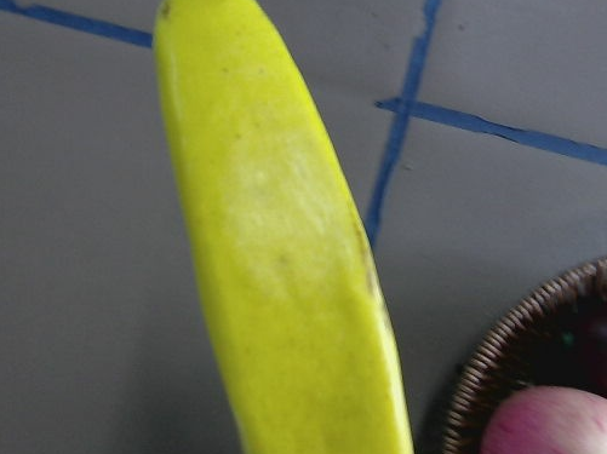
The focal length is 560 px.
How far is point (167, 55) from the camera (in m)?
0.139
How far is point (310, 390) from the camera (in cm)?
12.0
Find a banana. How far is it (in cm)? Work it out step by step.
Pixel: (296, 317)
Edges: (196, 274), (362, 229)
Span in pixels = sqrt((362 - 196)^2 + (274 - 229)^2) = 172 px
Real span: about 3.9 cm
Distance = focal length * real span / span in pixels = 560 * 3.9 / 172 = 12.7 cm
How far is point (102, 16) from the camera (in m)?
0.384
